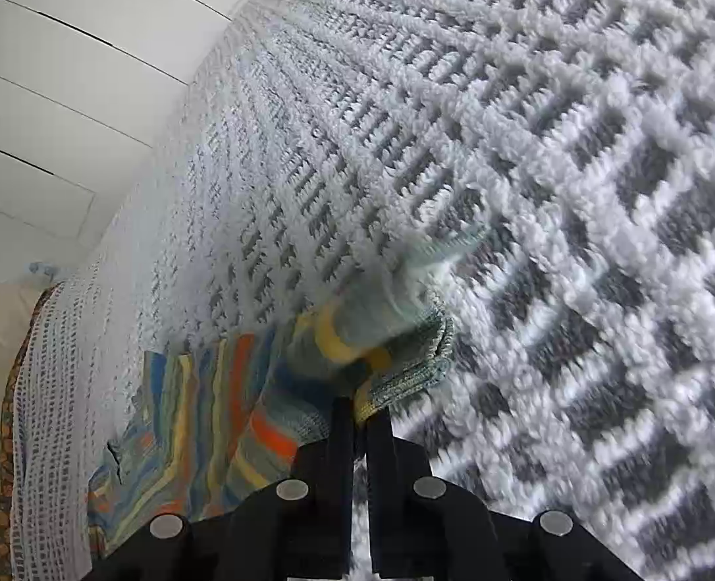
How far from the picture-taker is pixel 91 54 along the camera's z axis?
5.028 feet

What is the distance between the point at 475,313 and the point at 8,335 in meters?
1.986

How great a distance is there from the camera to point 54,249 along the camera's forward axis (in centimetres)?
206.5

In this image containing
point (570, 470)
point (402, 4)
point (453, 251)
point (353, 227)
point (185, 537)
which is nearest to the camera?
point (185, 537)

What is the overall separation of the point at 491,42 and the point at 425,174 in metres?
0.097

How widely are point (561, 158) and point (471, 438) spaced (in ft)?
0.353

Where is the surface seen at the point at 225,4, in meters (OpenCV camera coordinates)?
(-0.697, -1.532, 1.673)

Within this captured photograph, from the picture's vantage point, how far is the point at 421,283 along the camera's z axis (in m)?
0.151

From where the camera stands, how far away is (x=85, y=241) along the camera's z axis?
225.9 centimetres

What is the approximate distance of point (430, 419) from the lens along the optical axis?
139 millimetres

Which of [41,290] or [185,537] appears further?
[41,290]

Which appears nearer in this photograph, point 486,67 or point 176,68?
point 486,67

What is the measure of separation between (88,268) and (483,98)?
1652 millimetres

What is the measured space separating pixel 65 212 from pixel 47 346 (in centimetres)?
132.3

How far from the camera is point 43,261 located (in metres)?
1.908

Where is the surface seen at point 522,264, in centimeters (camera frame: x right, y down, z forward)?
(5.8, -0.9, 13.3)

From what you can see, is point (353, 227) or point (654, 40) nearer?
point (654, 40)

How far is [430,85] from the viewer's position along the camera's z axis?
0.214 m

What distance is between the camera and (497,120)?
0.545ft

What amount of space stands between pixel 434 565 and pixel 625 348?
8.2 cm

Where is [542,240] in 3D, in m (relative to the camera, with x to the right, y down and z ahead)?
(0.064, -0.018, 0.130)

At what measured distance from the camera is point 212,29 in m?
1.750

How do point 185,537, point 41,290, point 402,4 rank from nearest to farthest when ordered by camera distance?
1. point 185,537
2. point 402,4
3. point 41,290
